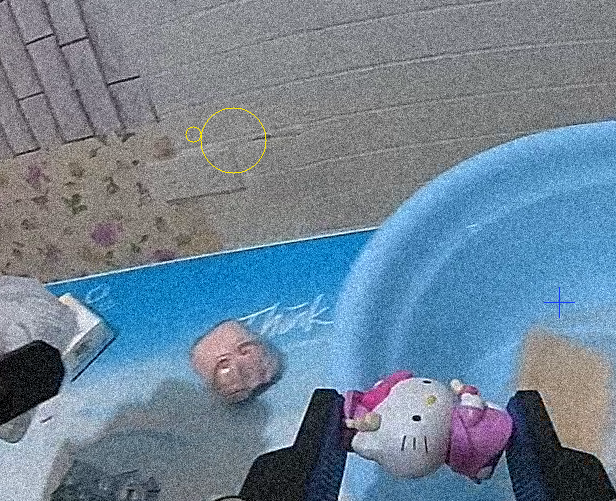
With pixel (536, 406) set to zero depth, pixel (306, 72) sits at 74.0 centimeters.
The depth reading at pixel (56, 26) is 84.2 centimeters.
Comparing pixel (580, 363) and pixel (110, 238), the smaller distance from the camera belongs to pixel (580, 363).
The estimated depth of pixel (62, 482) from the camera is 30.0 centimeters.
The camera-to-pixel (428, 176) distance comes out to 93.3 centimeters.
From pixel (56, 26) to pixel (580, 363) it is 93.7 centimeters.
